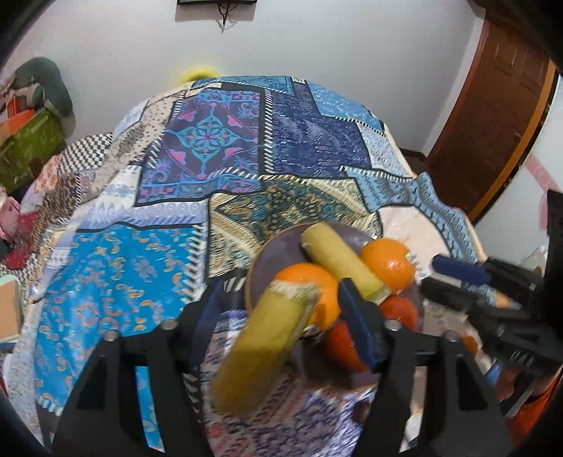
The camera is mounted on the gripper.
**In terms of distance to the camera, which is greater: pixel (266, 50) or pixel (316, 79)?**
pixel (316, 79)

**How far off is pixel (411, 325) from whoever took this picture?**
approximately 0.152 m

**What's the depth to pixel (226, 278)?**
approximately 0.196 m

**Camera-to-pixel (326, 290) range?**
approximately 0.159 m

